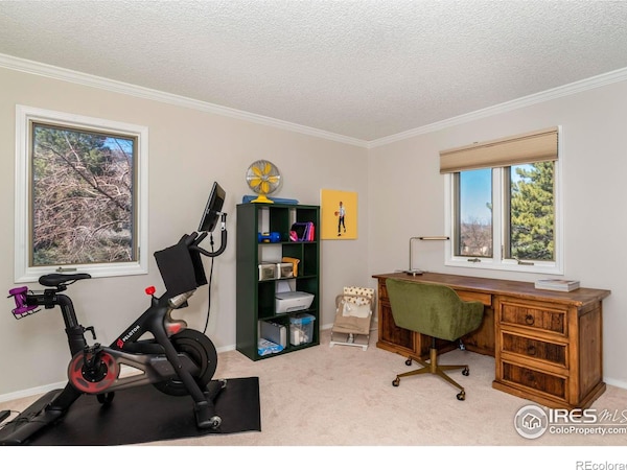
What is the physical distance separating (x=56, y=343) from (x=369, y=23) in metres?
3.16

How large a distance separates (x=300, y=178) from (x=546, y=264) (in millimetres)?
2572

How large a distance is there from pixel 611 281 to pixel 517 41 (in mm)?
1955

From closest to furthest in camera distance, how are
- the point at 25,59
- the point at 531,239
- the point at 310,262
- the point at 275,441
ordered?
1. the point at 275,441
2. the point at 25,59
3. the point at 531,239
4. the point at 310,262

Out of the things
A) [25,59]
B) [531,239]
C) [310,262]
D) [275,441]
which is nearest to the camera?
[275,441]

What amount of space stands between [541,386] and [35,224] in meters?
3.92

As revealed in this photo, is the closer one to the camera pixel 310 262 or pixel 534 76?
pixel 534 76

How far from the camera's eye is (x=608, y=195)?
271cm

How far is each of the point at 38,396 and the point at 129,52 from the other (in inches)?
101

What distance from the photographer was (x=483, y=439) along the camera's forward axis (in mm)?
2000

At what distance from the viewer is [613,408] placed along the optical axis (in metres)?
2.35

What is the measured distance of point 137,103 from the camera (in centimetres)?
293

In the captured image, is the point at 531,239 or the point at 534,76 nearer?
the point at 534,76

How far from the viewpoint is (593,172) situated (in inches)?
110

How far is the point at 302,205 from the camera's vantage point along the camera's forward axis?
3.61 metres

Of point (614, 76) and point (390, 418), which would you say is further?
point (614, 76)

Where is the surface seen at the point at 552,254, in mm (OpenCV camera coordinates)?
(2116, 171, 3067)

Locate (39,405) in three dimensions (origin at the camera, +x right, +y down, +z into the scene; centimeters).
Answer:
(-182, 113, 223)

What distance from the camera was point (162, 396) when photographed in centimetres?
246

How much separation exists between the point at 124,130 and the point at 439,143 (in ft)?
10.4

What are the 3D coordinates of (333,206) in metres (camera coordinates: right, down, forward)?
(0.25, -0.36, 4.27)

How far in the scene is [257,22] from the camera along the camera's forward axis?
201cm

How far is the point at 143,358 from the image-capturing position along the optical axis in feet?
7.35
